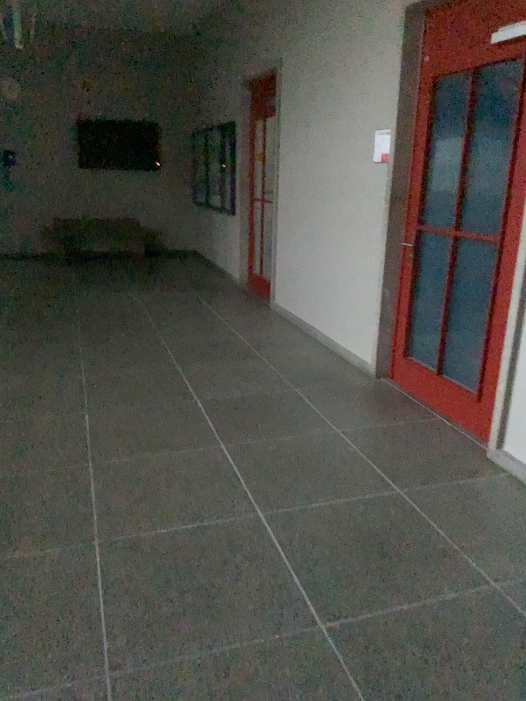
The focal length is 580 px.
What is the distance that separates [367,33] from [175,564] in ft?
12.0

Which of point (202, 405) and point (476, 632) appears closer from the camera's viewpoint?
point (476, 632)

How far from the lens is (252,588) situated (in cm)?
208

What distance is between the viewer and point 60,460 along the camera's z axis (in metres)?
2.94

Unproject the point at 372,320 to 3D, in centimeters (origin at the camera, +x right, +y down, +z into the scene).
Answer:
(79, -16, 416)

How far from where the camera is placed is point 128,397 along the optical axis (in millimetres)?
3744

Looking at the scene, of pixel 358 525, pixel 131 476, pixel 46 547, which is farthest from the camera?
pixel 131 476

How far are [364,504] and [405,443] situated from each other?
699 mm

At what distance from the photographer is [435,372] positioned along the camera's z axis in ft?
12.0

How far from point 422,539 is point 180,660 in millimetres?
1097

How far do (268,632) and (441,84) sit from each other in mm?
3057

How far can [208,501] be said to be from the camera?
262 centimetres

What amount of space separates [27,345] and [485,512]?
12.0ft

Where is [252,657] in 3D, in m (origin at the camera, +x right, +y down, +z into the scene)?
(-0.03, 0.97, 1.79)

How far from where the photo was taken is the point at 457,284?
3379mm

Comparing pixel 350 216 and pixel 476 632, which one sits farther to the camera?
pixel 350 216

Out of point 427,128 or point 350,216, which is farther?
point 350,216

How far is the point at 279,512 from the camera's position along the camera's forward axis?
8.35ft

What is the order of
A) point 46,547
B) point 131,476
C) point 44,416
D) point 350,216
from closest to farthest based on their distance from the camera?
point 46,547 → point 131,476 → point 44,416 → point 350,216

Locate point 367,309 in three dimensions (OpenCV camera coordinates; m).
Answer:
(0.77, -0.24, 4.26)

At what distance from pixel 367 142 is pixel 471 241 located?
4.23ft

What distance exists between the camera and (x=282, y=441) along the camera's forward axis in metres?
3.21

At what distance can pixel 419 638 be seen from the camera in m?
1.87
